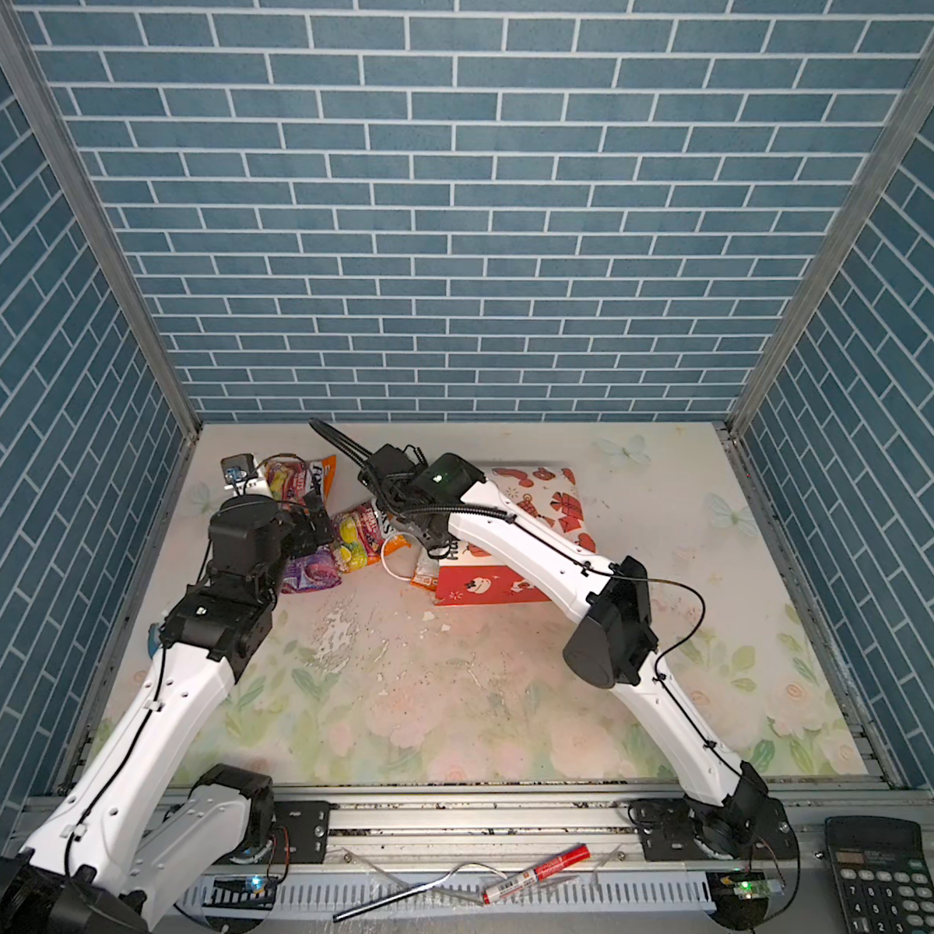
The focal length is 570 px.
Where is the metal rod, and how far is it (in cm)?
(433, 885), 70.5 cm
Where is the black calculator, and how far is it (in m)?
(881, 883), 0.698 m
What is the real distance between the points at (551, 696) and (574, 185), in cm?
79.1
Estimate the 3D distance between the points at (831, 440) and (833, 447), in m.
0.015
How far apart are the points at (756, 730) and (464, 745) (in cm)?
43.2
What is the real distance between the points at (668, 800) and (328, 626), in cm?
55.6
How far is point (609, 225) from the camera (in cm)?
94.4
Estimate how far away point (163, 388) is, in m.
1.184
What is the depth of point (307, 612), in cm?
96.6
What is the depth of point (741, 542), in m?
1.071
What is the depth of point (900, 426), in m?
0.836
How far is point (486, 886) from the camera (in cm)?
70.9
